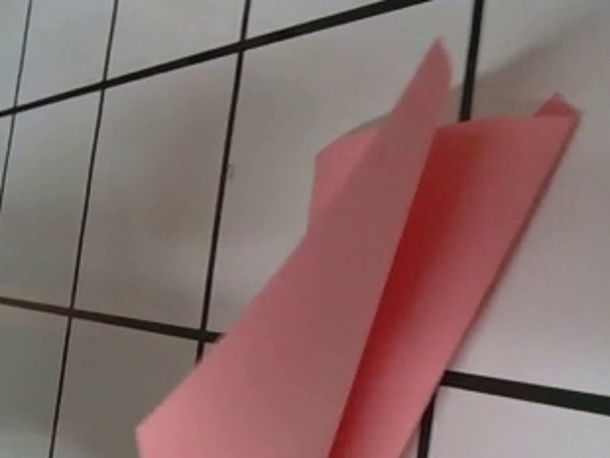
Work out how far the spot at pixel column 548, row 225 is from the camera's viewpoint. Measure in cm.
17.2

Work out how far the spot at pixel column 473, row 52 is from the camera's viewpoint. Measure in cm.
19.7

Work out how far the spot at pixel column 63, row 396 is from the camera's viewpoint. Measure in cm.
32.9

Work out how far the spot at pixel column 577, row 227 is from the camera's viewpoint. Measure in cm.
16.6

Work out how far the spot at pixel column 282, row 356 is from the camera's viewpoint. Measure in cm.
15.8

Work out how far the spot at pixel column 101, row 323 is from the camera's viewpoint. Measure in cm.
31.6

